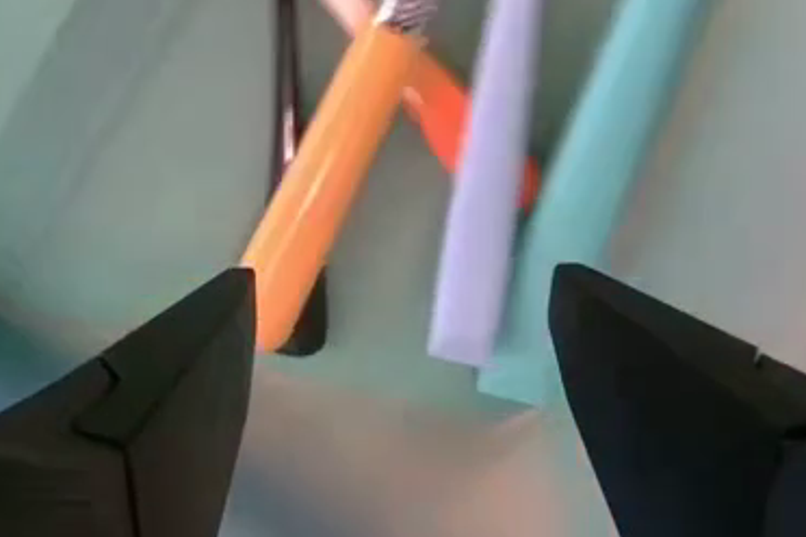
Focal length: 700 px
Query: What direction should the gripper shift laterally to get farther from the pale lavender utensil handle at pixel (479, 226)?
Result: left
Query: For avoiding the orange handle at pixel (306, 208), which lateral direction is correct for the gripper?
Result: right
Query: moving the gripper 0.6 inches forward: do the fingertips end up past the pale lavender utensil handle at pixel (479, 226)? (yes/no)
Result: no
